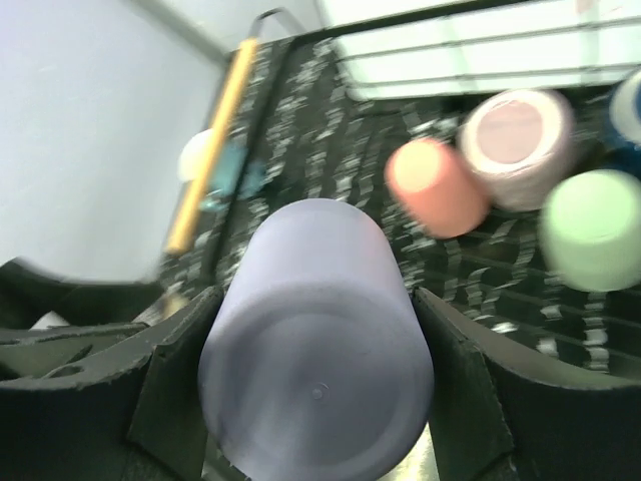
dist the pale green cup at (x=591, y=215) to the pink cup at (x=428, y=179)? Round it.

13 centimeters

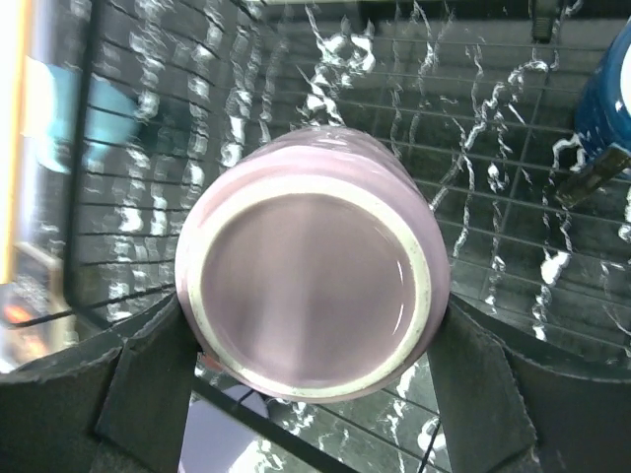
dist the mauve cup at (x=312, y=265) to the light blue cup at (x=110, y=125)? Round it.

45 centimeters

